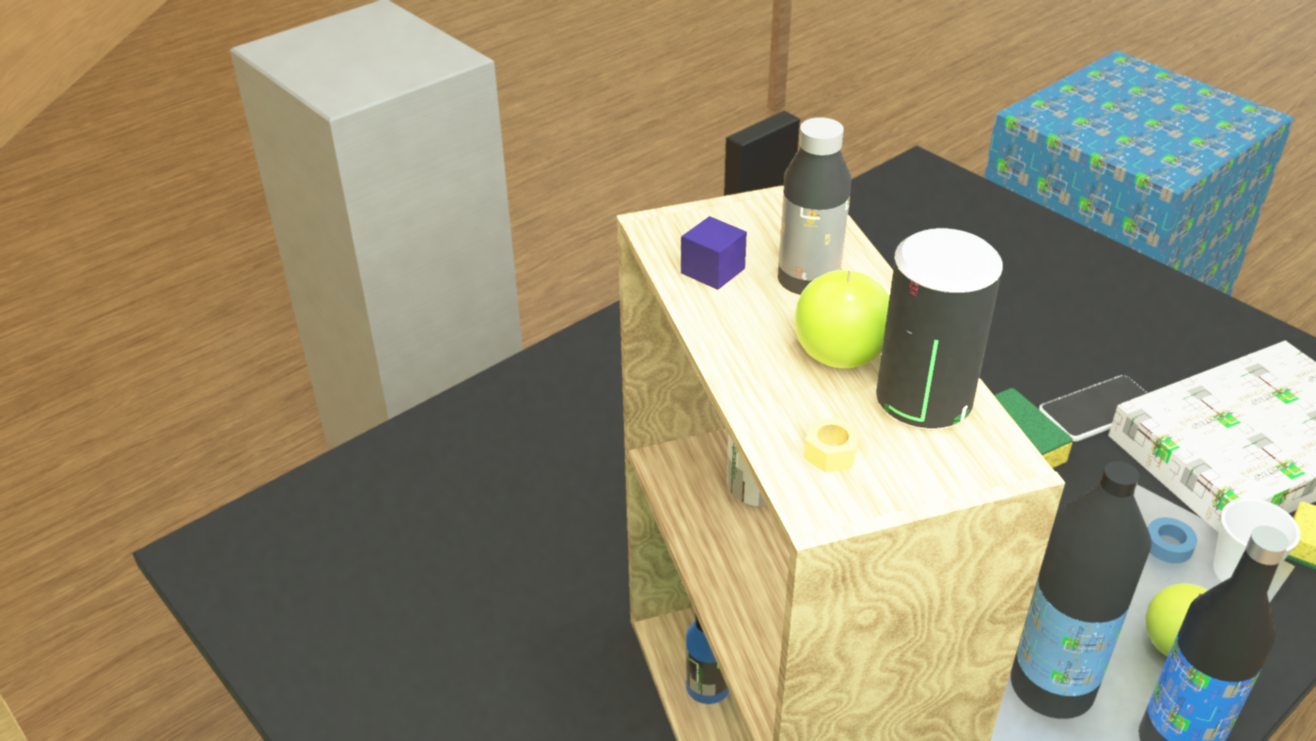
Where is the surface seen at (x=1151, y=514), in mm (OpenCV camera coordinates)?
(594, 174, 1489)

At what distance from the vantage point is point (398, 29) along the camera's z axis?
7.042 ft

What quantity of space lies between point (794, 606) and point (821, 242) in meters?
0.279

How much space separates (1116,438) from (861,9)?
125.37 inches

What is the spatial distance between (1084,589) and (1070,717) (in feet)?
0.655

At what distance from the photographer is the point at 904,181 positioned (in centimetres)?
207.7

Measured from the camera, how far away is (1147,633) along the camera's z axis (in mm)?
1353

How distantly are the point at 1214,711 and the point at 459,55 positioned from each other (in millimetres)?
1505

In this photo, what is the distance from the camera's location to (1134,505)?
3.660 feet

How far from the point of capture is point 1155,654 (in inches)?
52.45

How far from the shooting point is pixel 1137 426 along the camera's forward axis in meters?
1.539

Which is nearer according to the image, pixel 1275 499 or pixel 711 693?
pixel 711 693

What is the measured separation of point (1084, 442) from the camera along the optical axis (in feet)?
5.210

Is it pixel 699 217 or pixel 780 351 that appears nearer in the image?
pixel 780 351

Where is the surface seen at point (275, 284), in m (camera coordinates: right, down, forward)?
(-0.984, -0.221, 3.186)

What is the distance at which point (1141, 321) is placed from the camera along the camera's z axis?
70.12 inches

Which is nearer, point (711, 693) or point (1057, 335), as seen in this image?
point (711, 693)
